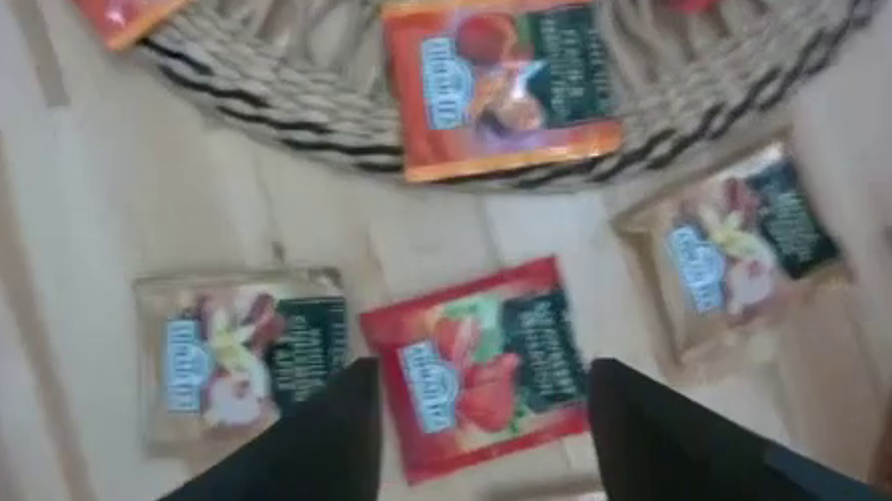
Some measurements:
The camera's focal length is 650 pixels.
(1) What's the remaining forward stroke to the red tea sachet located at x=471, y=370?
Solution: About 113 mm
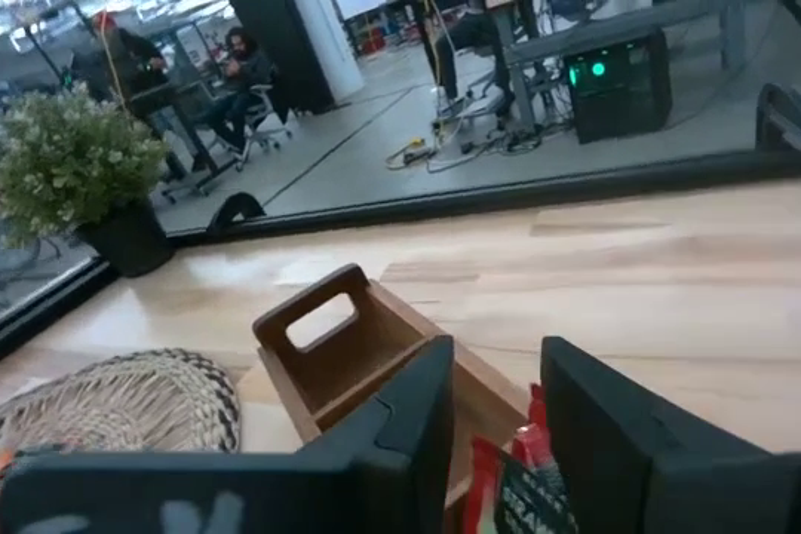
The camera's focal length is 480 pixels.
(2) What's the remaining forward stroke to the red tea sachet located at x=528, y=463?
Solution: About 15 mm
